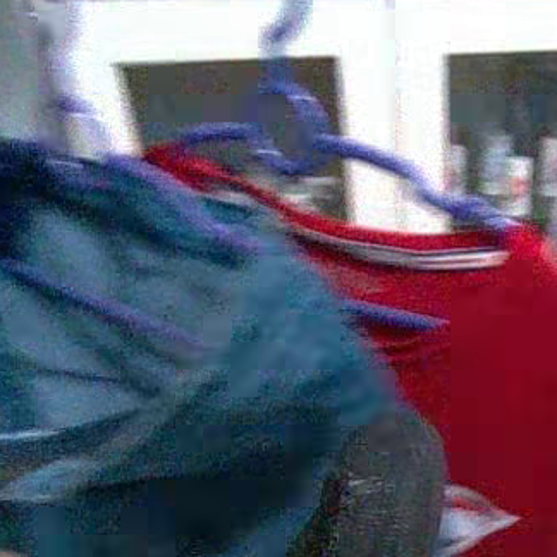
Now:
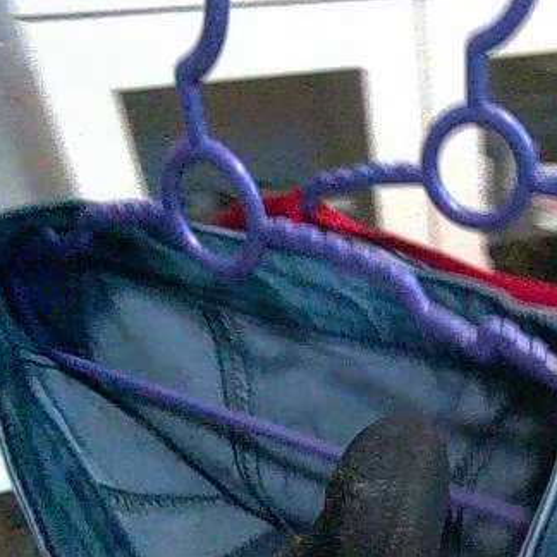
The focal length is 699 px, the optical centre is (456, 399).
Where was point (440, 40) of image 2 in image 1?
[411, 36]
